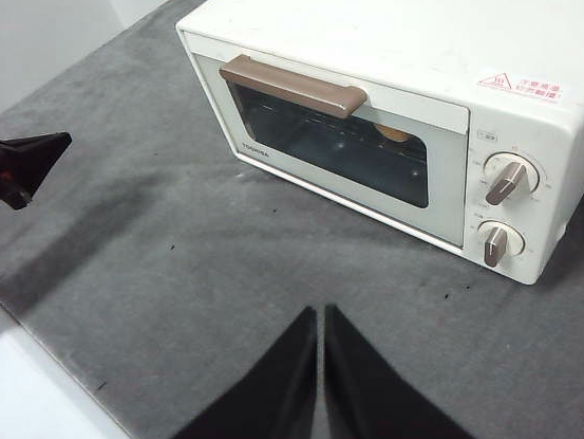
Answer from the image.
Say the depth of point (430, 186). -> Point (430, 186) sits about 38.8 centimeters away.
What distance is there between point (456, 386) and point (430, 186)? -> About 16.4 centimeters, straight-line.
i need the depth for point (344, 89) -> Roughly 35.5 centimeters from the viewpoint.
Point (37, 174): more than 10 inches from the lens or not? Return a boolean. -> True
